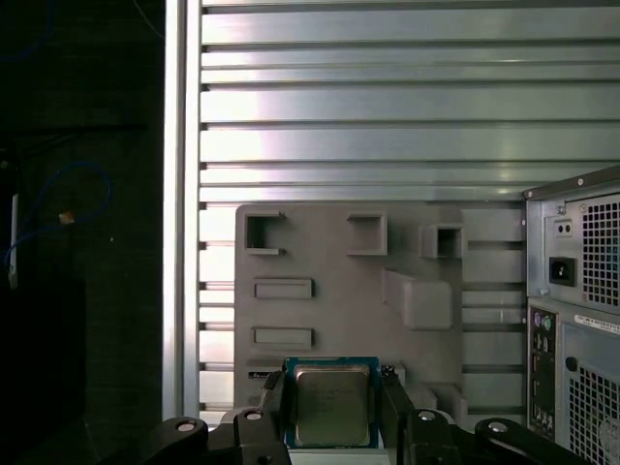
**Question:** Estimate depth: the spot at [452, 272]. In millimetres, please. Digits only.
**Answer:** 366

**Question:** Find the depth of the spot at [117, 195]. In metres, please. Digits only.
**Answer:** 1.268

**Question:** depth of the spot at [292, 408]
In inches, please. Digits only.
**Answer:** 5.8

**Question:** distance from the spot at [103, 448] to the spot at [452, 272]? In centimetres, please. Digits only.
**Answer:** 136.1

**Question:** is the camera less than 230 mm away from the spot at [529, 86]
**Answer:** No.

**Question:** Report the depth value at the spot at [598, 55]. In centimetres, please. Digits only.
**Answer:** 37.1

